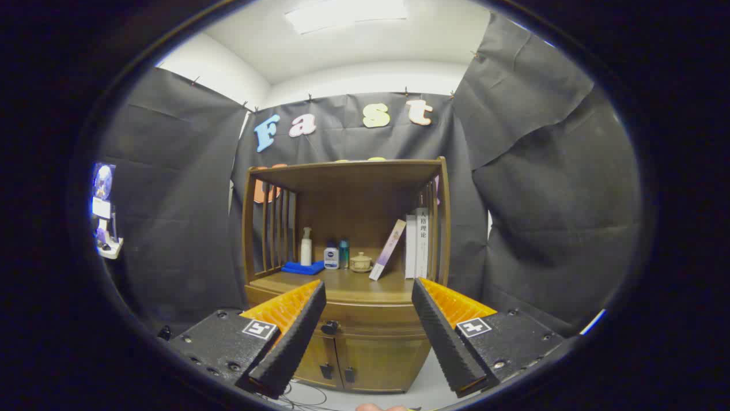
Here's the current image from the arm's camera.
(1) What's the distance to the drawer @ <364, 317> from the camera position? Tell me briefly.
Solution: Somewhere near 366 millimeters.
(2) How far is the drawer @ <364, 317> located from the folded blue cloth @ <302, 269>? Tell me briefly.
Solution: Looks like 344 millimeters.
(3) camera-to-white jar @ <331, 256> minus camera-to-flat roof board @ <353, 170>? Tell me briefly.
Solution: Around 216 millimeters, I think.
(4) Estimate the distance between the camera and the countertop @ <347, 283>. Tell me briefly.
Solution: 530 millimeters.
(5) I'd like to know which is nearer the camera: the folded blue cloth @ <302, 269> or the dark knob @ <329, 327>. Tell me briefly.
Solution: Going with the dark knob.
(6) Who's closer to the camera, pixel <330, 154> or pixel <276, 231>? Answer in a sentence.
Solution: It looks like pixel <276, 231> is nearer.
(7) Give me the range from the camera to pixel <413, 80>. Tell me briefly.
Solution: Maybe 1547 millimeters.
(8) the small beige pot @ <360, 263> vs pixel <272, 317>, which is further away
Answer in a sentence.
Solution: I'd go with the small beige pot @ <360, 263>.
